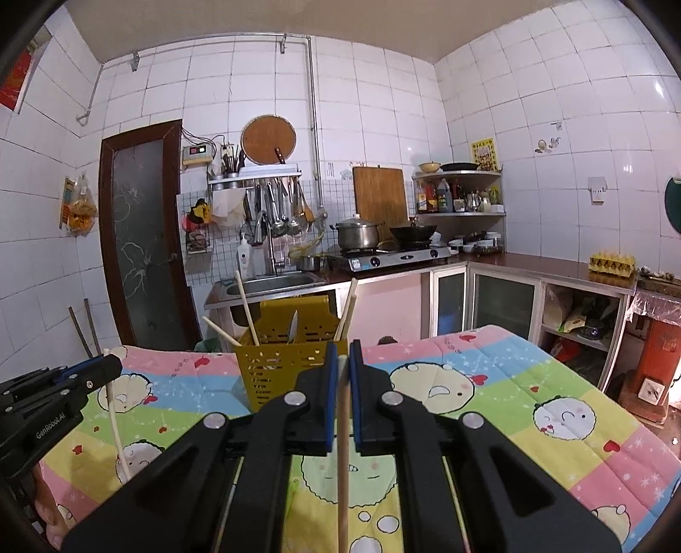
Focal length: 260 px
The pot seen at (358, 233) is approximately 25 centimetres in width.
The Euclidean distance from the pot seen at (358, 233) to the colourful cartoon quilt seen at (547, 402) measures 128 centimetres.
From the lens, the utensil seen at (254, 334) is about 38 centimetres away.
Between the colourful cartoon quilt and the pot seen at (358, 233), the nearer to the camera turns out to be the colourful cartoon quilt.
